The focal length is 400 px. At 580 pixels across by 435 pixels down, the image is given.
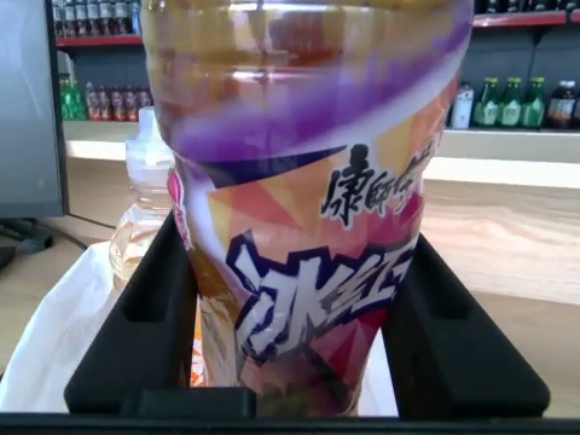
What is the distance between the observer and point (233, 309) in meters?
0.08

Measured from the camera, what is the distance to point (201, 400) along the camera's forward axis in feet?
0.19

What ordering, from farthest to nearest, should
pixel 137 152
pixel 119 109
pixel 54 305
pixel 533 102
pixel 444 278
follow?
pixel 119 109
pixel 533 102
pixel 54 305
pixel 137 152
pixel 444 278

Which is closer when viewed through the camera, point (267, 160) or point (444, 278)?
point (267, 160)

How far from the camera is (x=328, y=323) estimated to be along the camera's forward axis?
82mm

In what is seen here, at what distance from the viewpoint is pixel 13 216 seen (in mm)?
379

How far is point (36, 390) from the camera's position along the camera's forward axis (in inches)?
8.23

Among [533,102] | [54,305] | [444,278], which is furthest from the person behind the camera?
[533,102]

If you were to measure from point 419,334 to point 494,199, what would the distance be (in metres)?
0.38

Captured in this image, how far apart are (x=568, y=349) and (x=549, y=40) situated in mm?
1498

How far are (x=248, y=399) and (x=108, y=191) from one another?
1.696 ft

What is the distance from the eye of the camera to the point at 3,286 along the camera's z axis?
435 millimetres

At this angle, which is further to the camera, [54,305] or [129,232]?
[54,305]

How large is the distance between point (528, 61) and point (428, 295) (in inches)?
69.02

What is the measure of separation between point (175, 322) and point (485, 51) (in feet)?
5.77

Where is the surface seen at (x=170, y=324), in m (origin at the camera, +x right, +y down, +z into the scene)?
(-0.024, 0.021, 0.076)

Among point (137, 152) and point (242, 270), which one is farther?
point (137, 152)

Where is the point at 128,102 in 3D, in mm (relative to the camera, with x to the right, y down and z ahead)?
(-649, -462, 1515)

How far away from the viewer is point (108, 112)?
4.992ft

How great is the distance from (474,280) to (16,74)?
52.1 cm

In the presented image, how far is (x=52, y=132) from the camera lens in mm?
369

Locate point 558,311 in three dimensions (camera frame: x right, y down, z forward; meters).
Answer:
(0.269, 0.095, 0.420)

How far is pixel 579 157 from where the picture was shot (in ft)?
1.04
